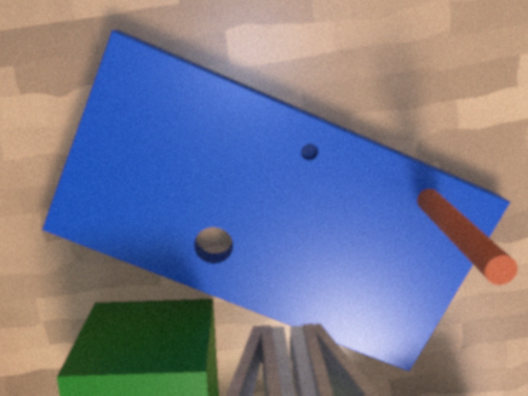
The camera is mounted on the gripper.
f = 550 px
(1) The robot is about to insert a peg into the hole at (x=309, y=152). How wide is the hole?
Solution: 6 mm
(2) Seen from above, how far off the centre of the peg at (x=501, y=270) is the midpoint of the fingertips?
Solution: 53 mm
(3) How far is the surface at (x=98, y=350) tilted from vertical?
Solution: 0 deg
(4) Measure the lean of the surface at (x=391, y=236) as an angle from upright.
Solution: 90 deg
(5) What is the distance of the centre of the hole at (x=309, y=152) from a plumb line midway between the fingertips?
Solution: 22 mm
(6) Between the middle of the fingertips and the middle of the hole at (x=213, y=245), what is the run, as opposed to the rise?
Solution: 23 mm
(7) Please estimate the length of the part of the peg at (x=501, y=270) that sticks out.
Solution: 53 mm
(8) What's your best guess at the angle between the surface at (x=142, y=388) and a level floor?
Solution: 0 deg
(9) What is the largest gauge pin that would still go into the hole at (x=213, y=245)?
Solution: 13 mm
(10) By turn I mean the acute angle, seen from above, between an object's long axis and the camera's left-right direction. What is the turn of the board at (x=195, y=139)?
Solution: 24 deg
